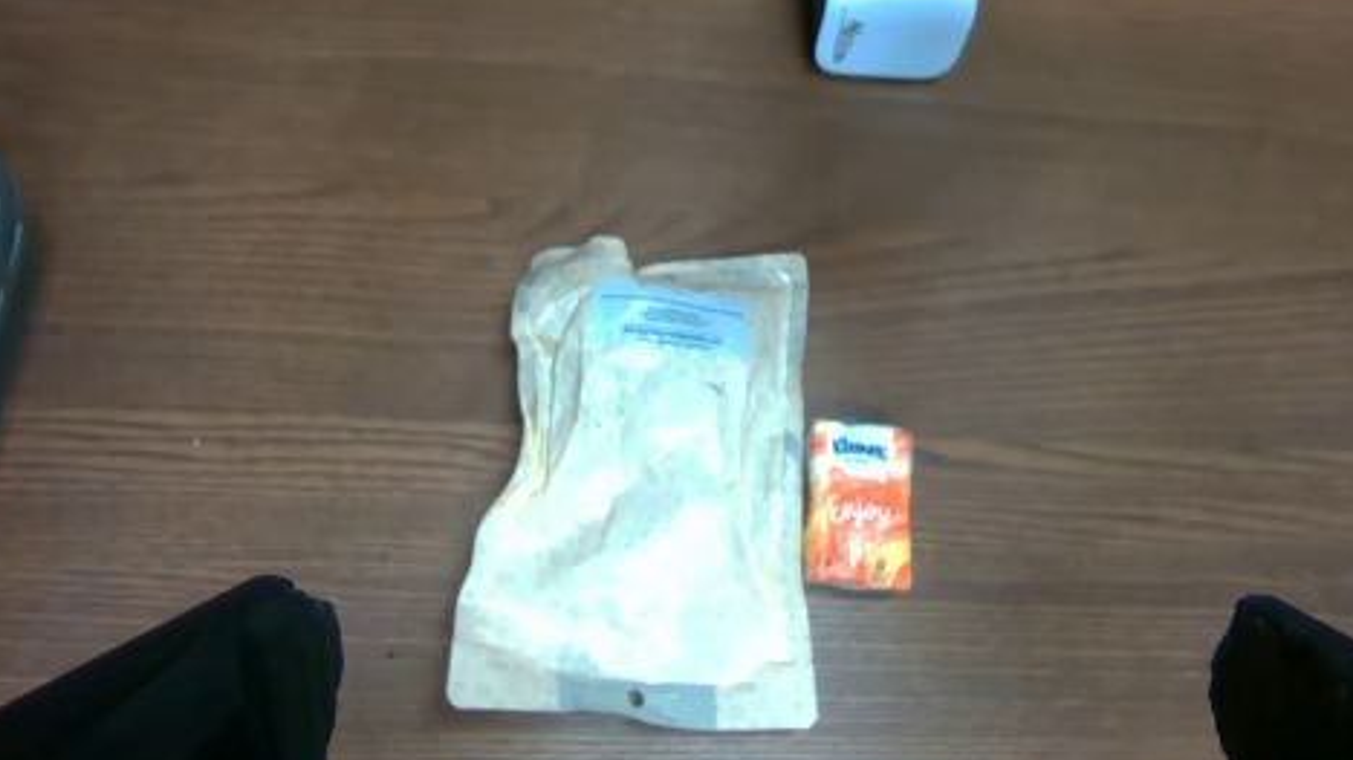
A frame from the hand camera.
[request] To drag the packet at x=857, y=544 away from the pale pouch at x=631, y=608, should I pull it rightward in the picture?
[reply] yes
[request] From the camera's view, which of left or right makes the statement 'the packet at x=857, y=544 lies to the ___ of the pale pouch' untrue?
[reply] left
